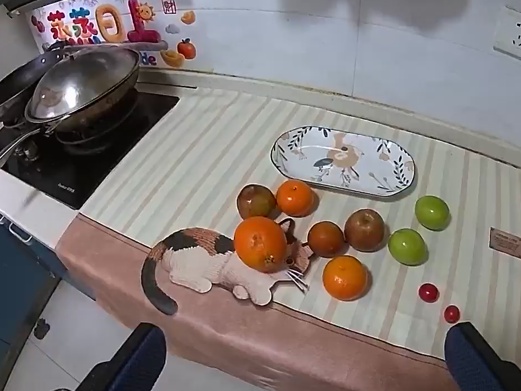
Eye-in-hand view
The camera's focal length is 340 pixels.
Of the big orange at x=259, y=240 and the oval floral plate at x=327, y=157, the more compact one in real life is the big orange.
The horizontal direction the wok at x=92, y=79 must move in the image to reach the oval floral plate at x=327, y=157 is right.
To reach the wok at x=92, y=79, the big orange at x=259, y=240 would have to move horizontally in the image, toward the left.
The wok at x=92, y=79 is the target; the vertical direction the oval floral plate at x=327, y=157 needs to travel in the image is up.
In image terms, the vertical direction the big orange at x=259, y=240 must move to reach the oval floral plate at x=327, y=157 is up.
